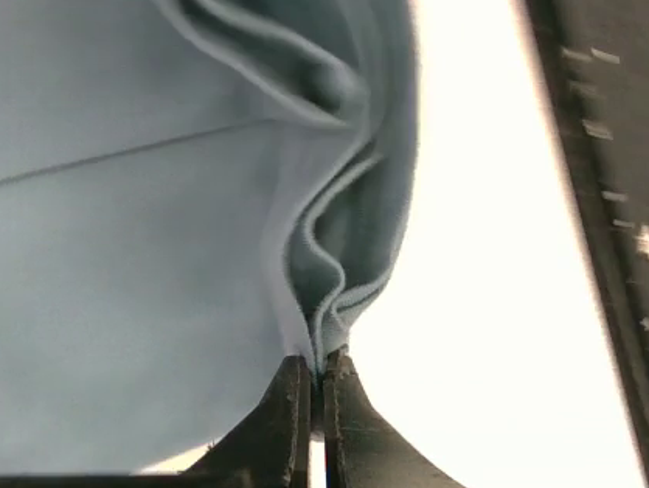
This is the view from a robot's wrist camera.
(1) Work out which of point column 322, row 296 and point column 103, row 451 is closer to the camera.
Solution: Point column 322, row 296.
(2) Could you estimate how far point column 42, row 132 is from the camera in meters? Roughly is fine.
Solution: 0.19 m.
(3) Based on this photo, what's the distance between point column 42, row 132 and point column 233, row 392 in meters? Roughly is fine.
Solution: 0.10 m.
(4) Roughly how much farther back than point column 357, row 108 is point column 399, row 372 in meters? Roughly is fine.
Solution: 0.04 m.
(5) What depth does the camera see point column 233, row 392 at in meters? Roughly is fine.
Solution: 0.21 m.
